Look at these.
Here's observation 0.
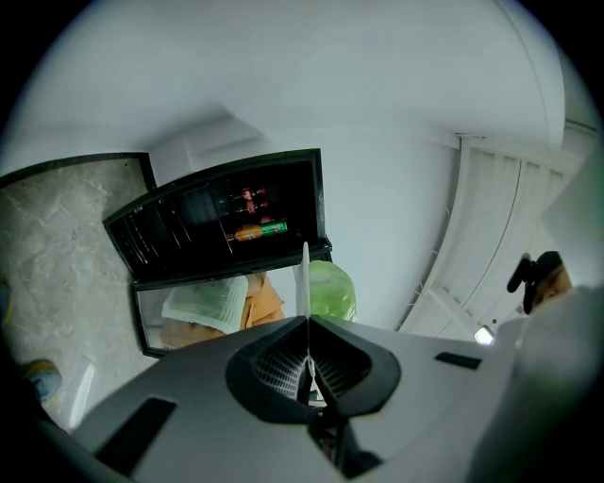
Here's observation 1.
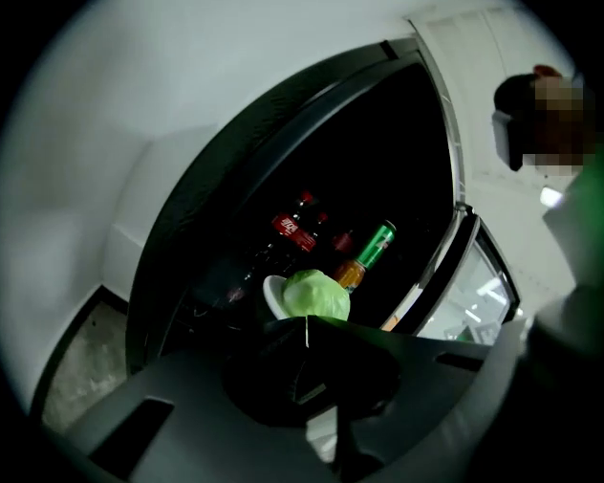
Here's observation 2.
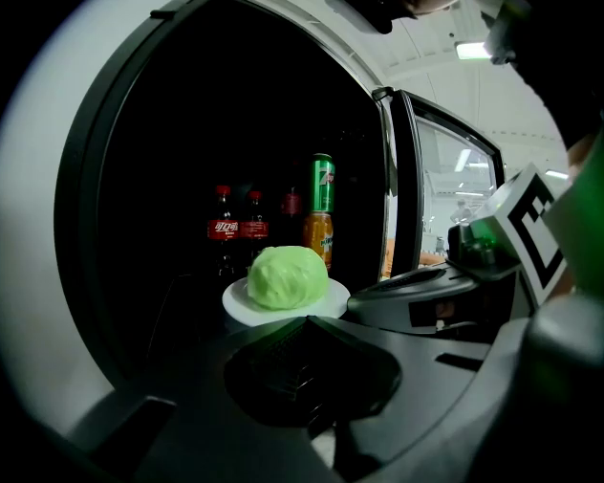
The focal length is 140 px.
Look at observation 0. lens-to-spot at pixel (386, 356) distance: 4.5 centimeters.
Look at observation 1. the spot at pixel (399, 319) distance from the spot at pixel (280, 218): 30.5 centimeters.
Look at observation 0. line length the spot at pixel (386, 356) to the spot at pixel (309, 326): 5.8 centimeters.
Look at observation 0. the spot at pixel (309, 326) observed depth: 9.3 centimeters.
